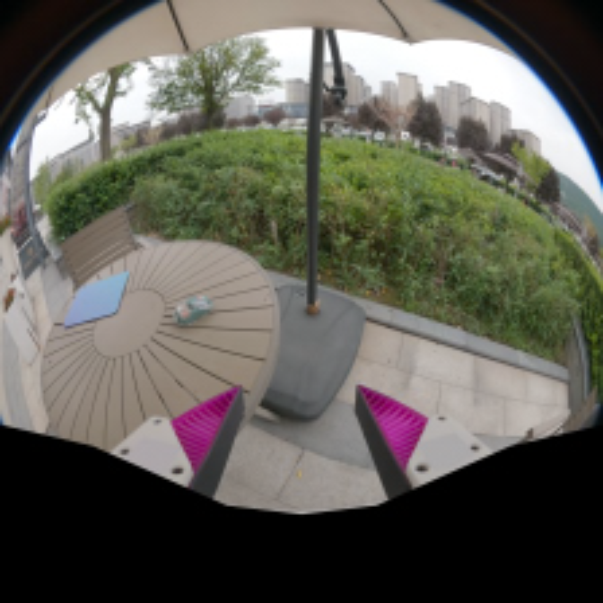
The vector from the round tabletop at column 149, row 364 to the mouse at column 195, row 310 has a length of 0.158 metres.
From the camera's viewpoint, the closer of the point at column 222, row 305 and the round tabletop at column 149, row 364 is the round tabletop at column 149, row 364.
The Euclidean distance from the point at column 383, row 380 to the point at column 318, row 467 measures 0.609 metres.
